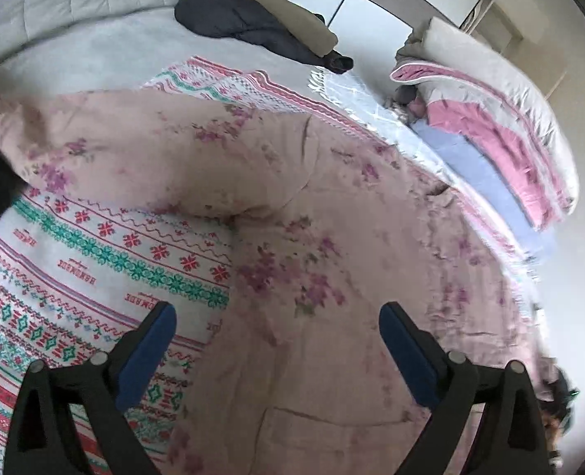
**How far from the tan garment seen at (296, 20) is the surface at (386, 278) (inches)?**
29.3 inches

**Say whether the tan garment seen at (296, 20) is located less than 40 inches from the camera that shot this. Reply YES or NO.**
YES

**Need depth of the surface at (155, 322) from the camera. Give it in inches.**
3.3 inches

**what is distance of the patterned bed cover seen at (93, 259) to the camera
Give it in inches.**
5.8 inches

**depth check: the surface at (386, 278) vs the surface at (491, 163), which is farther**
The surface at (491, 163)

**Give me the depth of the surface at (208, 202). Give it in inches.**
8.1 inches

